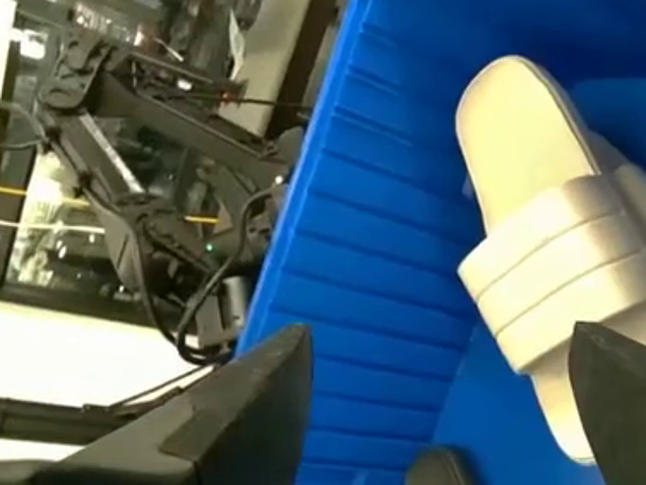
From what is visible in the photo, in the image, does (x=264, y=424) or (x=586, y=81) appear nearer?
(x=264, y=424)

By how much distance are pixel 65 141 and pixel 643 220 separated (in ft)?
1.69

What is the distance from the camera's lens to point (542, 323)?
0.974ft

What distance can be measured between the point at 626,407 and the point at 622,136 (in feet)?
1.23

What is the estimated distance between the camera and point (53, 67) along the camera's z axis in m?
0.62

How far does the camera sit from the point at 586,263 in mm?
281

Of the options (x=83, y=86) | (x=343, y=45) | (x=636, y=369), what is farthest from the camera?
(x=83, y=86)

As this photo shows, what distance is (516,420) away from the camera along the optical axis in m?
0.42

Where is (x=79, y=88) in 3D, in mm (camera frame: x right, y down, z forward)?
(-239, -154, 588)

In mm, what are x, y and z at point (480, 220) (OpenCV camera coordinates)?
(137, -19, 469)

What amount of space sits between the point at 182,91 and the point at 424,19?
34.2 cm

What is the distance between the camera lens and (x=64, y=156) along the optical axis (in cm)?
57.3

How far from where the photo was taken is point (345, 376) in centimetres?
47.3

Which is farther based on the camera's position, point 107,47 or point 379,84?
point 107,47

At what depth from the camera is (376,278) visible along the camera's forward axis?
1.503 feet

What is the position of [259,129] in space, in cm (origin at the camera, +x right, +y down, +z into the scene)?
(-11.0, -20.5, 103.4)

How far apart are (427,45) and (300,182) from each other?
0.466ft

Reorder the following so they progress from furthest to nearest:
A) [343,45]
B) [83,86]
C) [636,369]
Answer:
1. [83,86]
2. [343,45]
3. [636,369]

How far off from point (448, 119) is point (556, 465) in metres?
0.27

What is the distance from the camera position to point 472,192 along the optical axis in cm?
46.1

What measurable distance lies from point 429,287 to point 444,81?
0.560 feet

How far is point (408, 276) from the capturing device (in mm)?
465

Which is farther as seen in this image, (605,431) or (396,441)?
(396,441)
